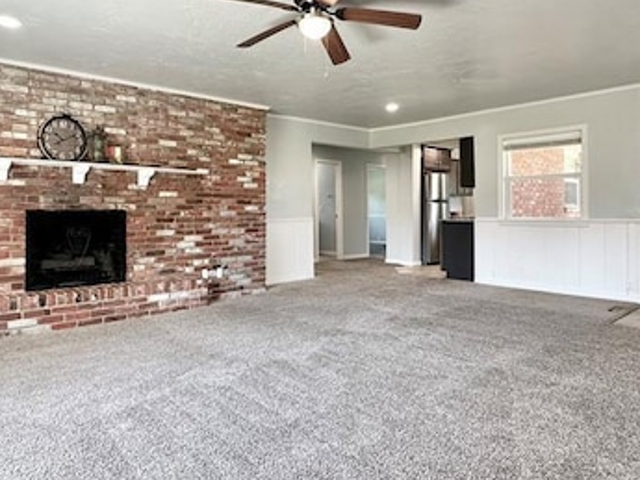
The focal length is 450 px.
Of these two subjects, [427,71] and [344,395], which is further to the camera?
[427,71]

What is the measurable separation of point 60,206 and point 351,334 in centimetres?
310

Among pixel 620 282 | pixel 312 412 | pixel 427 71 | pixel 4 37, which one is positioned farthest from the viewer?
pixel 620 282

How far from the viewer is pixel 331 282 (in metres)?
6.72

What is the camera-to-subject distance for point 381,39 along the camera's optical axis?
3.53 meters

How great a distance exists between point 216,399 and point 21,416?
1024 millimetres

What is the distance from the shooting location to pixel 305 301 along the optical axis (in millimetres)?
5465

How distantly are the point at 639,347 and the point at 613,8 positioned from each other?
256 cm

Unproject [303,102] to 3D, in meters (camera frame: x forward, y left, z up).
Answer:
(5.85, 0.21, 1.85)

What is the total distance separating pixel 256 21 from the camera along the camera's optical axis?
125 inches

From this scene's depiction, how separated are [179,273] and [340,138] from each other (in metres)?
3.66

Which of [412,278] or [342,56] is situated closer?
[342,56]

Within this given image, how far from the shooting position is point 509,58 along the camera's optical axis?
402 centimetres

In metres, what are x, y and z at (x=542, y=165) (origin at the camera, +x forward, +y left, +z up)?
(5.98, -3.04, 1.04)

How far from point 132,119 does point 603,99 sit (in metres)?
5.52

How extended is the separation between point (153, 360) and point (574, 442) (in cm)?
275

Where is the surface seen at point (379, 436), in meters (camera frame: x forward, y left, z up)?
(2.25, -0.29, -0.93)

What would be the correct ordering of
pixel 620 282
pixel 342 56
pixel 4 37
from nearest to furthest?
1. pixel 342 56
2. pixel 4 37
3. pixel 620 282

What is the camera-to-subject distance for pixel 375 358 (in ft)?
11.1

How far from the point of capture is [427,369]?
3.12 m

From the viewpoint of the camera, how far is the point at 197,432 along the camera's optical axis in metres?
2.34

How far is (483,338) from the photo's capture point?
3830 millimetres

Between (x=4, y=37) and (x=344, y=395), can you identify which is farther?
(x=4, y=37)
